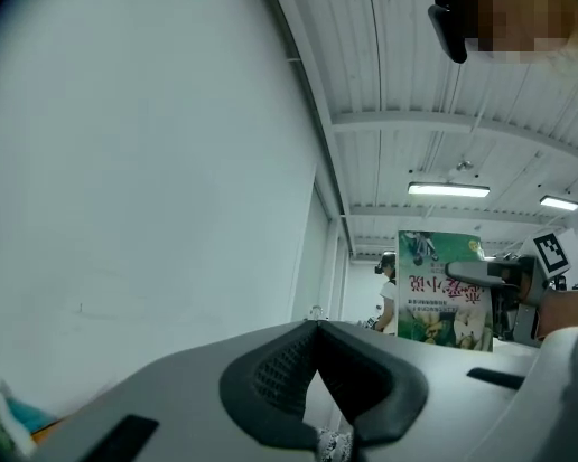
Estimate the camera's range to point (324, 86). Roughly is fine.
139 centimeters.
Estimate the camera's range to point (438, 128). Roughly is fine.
116 centimeters.
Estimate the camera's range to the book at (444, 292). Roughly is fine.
16 centimeters.
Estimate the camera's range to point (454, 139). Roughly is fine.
129 centimeters.
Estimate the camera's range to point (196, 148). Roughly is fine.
58 centimeters.
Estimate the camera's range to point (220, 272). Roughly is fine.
71 centimeters.
